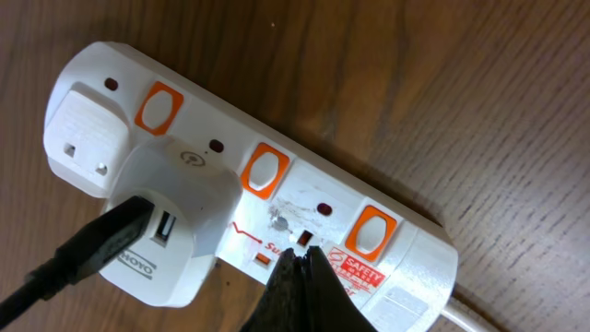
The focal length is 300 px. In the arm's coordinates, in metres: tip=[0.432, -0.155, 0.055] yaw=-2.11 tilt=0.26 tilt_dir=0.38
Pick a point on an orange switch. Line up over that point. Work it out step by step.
Orange switch: at (370, 236)
Spot straight below the gripper: (311, 219)
Offset right in the picture ≈ 0.026 m
Offset up in the picture ≈ -0.006 m
Picture right, in the arm's axes = (cos(yaw), sin(yaw)) = (cos(-2.11), sin(-2.11)) = (-0.513, -0.858)
Picture up, in the arm's axes = (-sin(yaw), cos(yaw)) = (0.858, -0.513)
Move = offset right * picture right + offset up * picture up = 0.026 * (-0.513, -0.858) + (-0.006) * (0.858, -0.513) = (-0.018, -0.019) m
New position = tip + move = (0.432, -0.155) + (-0.018, -0.019) = (0.414, -0.174) m
Length of the move = sqrt((-0.018)^2 + (-0.019)^2) = 0.026 m
Lined up already (within 0.02 m)? 0.026 >= 0.02, so no
